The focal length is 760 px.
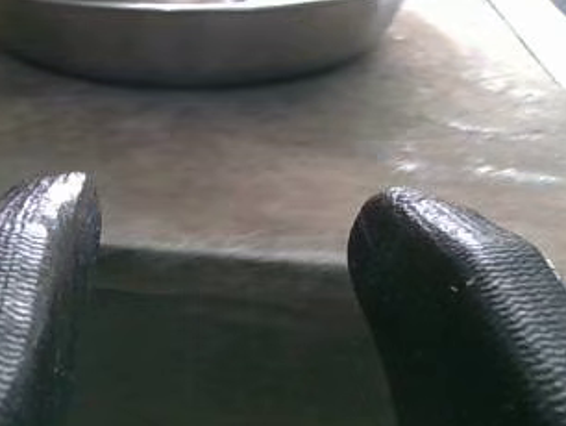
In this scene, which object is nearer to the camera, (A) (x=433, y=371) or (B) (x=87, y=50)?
(A) (x=433, y=371)

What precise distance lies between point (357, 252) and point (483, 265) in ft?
0.095

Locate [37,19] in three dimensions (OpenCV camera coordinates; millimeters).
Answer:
(-73, -58, 215)

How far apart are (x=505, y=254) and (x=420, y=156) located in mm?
138

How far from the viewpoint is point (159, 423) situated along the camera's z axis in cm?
19.3

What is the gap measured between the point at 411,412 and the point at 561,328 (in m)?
0.023

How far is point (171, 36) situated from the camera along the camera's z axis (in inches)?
8.42

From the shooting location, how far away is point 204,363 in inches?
7.13

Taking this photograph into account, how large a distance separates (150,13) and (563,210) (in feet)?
0.391

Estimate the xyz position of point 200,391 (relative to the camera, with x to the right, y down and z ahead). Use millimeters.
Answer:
(-20, 43, 186)

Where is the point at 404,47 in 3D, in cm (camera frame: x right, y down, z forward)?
(4.6, -6.4, 29.0)

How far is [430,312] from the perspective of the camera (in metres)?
0.081

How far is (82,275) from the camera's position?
0.274 feet

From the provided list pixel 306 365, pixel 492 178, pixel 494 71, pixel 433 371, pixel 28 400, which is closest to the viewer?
pixel 28 400

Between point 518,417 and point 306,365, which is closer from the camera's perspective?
point 518,417

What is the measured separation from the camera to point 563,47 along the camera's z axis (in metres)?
0.299

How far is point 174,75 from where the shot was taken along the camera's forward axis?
230mm

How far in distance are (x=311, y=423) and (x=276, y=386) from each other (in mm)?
15

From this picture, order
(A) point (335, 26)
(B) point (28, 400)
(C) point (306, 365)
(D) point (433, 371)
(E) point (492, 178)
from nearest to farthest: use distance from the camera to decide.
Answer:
(B) point (28, 400), (D) point (433, 371), (C) point (306, 365), (E) point (492, 178), (A) point (335, 26)

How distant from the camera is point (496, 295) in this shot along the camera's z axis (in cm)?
7.2

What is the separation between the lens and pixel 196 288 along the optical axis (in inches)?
6.66

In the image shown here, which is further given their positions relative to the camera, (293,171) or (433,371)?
(293,171)

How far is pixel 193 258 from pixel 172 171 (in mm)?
35
